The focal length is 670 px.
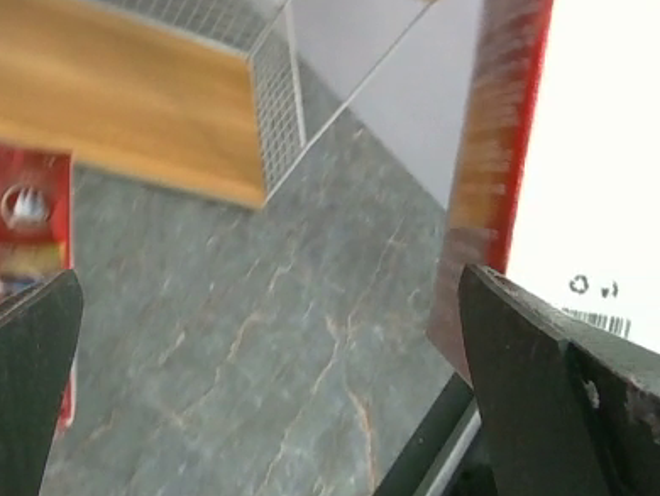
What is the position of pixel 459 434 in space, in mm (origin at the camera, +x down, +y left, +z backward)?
(157, -109, -583)

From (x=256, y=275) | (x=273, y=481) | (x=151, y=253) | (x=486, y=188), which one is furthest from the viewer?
(x=256, y=275)

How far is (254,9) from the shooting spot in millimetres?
697

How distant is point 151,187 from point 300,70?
27.5cm

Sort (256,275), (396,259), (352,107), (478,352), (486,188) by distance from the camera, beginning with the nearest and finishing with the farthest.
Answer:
(478,352) < (486,188) < (256,275) < (396,259) < (352,107)

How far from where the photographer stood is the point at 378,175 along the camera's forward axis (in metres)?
0.71

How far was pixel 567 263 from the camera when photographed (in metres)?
0.15

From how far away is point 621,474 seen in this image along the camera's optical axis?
8.6 cm

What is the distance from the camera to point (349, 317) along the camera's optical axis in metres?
0.58

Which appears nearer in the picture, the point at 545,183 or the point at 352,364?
the point at 545,183

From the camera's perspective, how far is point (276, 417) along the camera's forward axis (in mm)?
494

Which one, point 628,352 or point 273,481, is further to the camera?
point 273,481

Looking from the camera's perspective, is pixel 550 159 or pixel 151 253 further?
pixel 151 253

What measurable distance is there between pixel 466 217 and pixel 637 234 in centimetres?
3.9

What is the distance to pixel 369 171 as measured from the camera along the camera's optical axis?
0.71 metres

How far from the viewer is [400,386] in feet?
1.89

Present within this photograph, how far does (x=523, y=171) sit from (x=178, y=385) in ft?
1.19

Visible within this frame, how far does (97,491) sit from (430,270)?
0.39m

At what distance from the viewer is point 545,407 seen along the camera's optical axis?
4.25 inches

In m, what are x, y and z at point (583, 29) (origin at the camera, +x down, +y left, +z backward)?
(-0.049, -0.056, -0.149)

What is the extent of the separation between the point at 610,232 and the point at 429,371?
0.46 m

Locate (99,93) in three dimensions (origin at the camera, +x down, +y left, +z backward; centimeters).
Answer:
(-13.0, 19.4, -53.8)

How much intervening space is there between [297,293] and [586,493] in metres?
0.47
